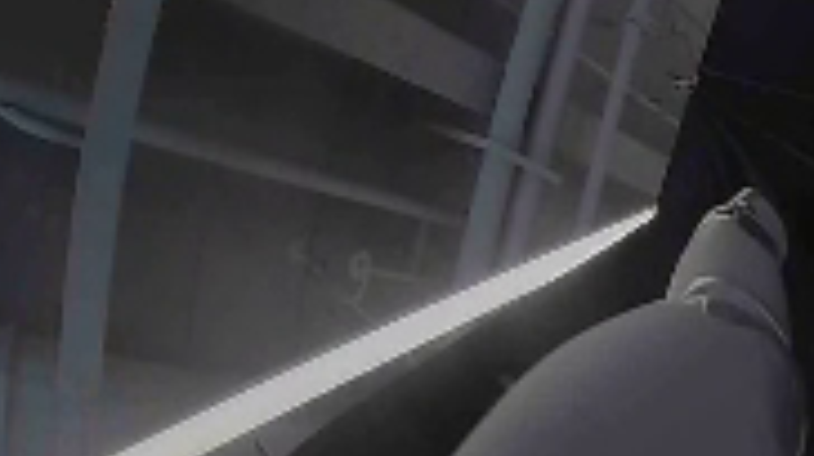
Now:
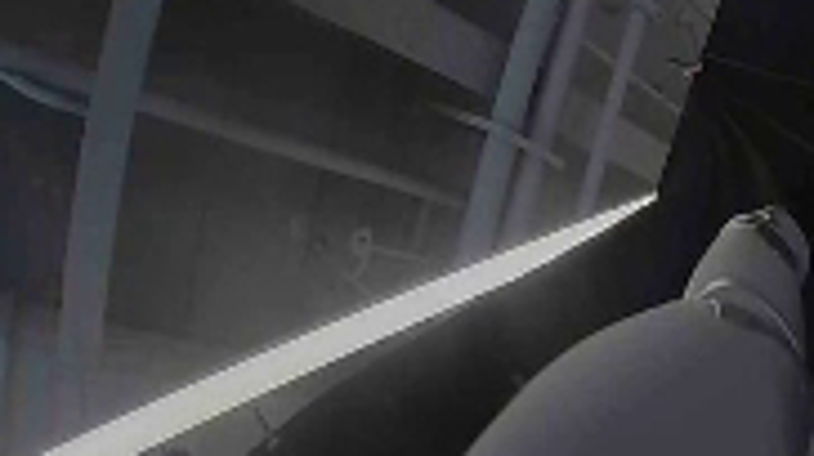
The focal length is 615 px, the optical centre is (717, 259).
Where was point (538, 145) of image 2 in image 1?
[536, 162]
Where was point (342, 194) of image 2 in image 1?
[340, 217]
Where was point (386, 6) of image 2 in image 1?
[381, 28]
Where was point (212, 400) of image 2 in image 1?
[214, 431]
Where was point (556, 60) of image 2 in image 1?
[552, 76]
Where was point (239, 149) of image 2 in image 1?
[236, 176]
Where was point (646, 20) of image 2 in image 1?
[641, 33]
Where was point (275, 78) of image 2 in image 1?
[270, 103]
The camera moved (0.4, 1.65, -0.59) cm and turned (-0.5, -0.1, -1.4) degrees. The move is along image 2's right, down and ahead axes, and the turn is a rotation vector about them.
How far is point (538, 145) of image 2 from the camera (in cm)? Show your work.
Match in image 1: (536, 162)
Lens distortion: too large to triangulate
Depth ≈ 250.2 cm
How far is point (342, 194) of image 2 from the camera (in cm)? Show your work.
Match in image 1: (340, 217)
Lens distortion: too large to triangulate
Depth ≈ 205.3 cm
